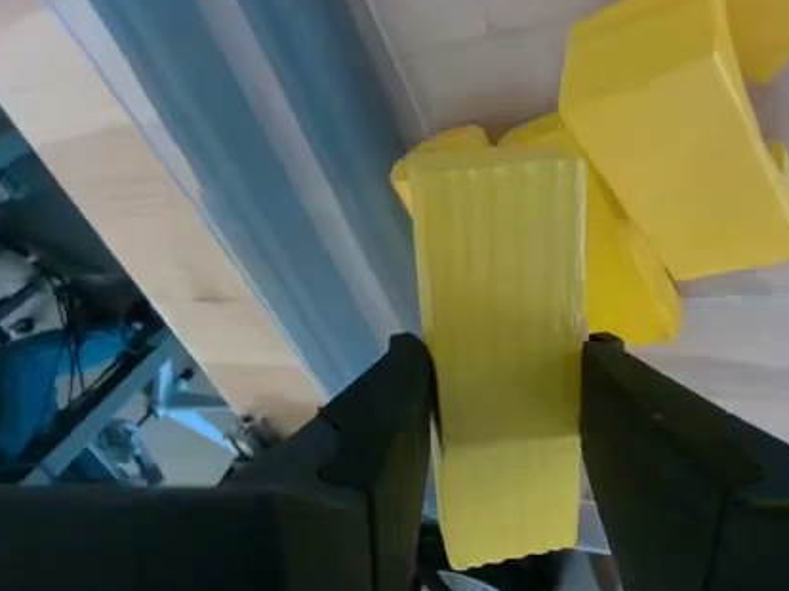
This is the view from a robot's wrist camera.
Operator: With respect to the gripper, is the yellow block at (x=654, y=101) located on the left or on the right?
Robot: right
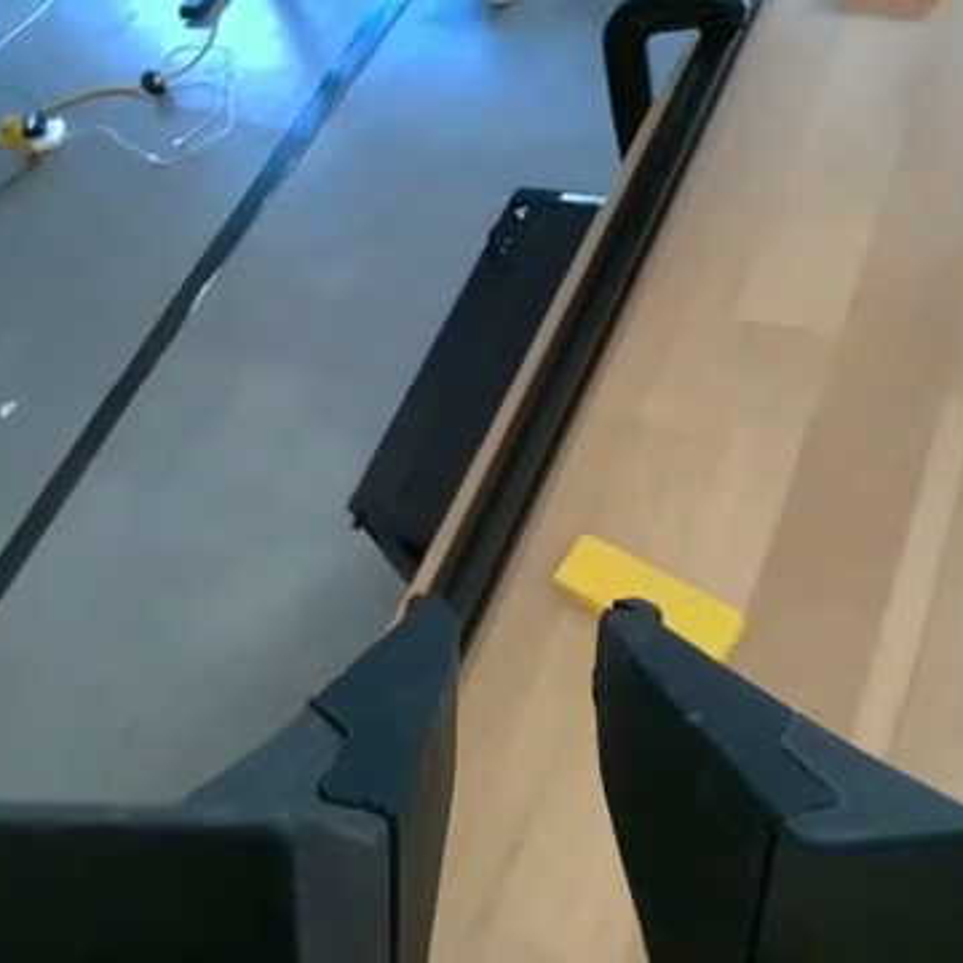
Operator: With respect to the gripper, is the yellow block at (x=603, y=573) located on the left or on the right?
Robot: right
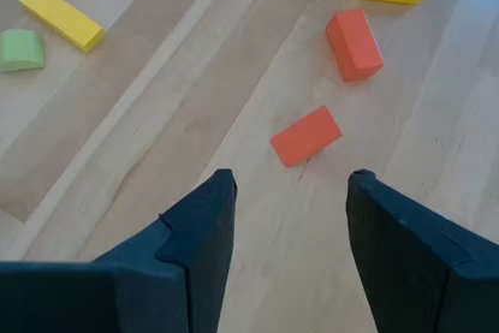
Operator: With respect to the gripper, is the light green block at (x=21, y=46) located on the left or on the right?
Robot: left
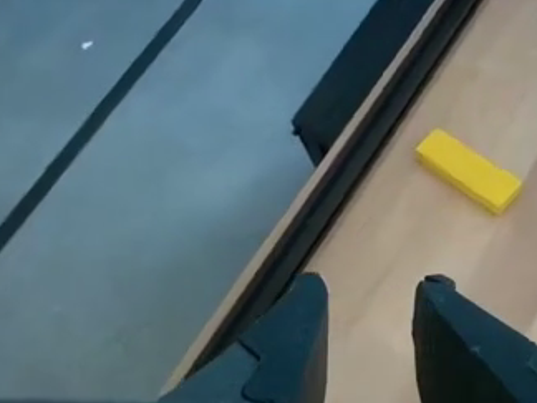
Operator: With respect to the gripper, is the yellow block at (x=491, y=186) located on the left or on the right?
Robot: right
